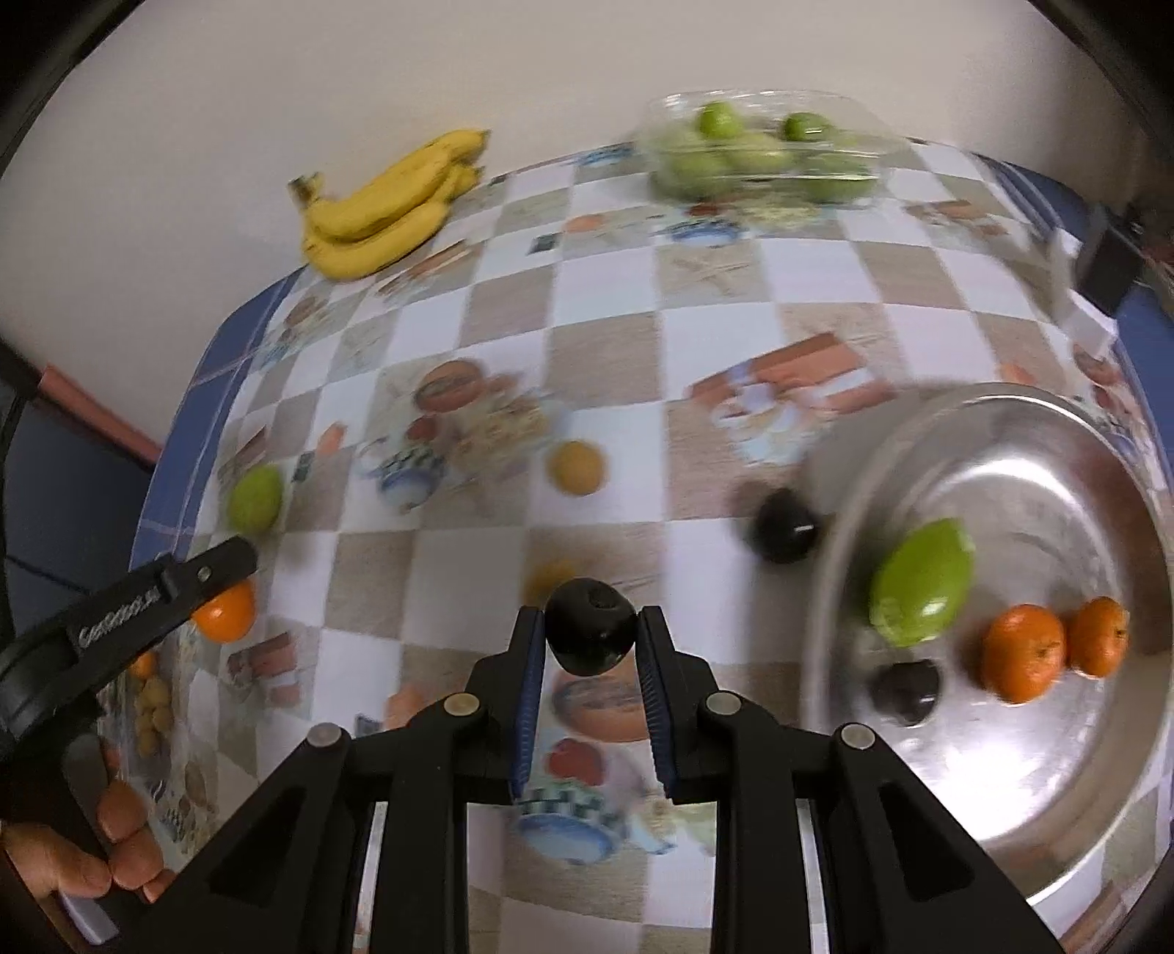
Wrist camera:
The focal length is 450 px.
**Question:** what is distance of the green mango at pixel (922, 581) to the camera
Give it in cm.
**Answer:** 12.4

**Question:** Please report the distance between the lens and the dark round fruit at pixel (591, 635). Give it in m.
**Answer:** 0.114

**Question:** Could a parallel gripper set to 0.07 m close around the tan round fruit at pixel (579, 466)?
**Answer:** yes

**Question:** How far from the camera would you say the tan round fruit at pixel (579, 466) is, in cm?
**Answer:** 19.6

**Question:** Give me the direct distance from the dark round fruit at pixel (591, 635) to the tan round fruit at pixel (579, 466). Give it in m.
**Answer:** 0.096

